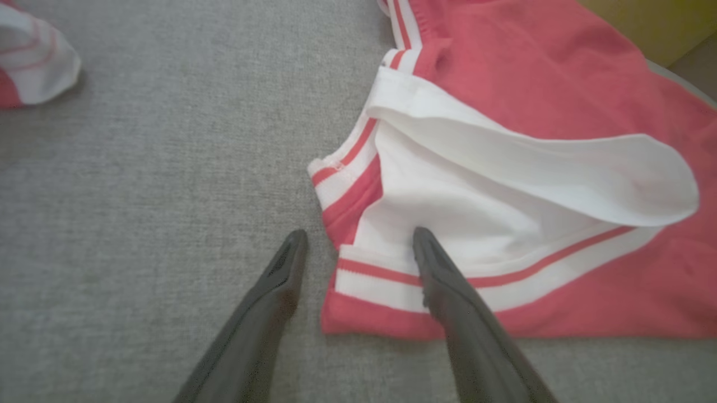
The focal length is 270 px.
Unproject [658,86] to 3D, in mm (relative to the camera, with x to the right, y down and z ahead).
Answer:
(221, -94, 188)

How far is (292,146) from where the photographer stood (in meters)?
0.111

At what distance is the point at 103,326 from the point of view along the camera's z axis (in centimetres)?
7.3

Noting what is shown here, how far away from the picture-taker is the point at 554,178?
10.4cm

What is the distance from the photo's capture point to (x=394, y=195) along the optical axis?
0.098m

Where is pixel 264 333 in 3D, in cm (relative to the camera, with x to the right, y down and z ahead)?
(-2.3, 2.9, 6.6)

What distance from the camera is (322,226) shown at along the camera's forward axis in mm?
101

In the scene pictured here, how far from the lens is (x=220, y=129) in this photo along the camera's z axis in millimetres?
105

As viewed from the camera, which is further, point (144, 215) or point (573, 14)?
point (573, 14)

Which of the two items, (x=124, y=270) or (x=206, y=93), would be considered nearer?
(x=124, y=270)

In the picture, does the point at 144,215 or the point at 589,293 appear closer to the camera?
the point at 144,215

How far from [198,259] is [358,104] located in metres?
0.095

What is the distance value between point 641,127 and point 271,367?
0.244 m

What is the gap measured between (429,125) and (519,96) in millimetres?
87

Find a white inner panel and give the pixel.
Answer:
(504, 212)

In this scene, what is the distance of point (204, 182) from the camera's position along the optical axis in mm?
95

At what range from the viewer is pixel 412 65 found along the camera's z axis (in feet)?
0.393

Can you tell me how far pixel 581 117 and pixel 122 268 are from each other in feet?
0.767
